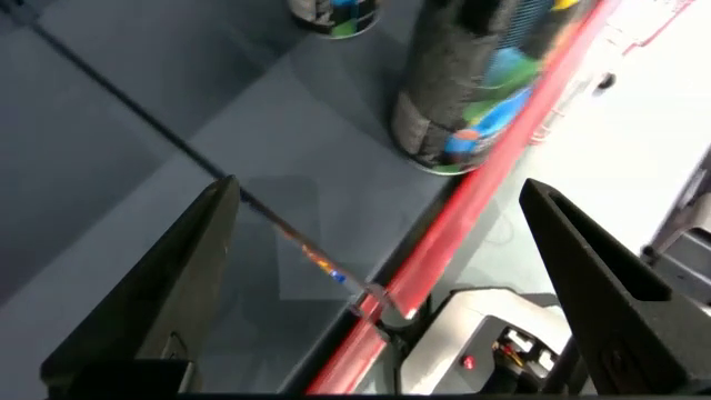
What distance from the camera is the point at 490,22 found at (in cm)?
13.2

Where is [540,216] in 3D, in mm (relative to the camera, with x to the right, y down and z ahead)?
(60, 2, 118)

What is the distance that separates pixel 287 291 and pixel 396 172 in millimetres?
94

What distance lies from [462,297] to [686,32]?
5.051 feet

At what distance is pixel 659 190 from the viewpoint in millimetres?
1299

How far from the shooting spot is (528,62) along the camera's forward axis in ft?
0.486

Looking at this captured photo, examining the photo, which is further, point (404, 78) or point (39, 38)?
point (39, 38)

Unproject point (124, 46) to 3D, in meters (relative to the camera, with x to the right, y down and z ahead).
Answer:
(-0.154, -0.110, 0.248)

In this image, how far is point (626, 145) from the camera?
1.345m

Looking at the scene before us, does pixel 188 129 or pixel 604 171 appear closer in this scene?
pixel 188 129

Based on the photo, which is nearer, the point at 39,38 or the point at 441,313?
the point at 39,38

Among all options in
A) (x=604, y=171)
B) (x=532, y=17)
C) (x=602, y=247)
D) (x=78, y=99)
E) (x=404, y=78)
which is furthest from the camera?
(x=604, y=171)

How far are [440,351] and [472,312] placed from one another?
0.415 feet

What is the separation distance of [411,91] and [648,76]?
176.2 cm

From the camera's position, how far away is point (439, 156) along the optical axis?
212 millimetres

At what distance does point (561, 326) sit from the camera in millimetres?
940

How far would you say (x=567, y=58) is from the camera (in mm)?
278

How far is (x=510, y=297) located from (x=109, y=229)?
0.942 meters

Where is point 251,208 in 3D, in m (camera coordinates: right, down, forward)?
(-0.058, 0.000, 0.210)

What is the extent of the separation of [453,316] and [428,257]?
0.760m

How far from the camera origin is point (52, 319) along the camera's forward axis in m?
0.184

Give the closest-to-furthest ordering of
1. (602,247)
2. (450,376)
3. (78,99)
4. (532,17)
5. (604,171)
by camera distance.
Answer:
(602,247) < (532,17) < (78,99) < (450,376) < (604,171)

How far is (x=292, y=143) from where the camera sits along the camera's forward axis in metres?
0.227
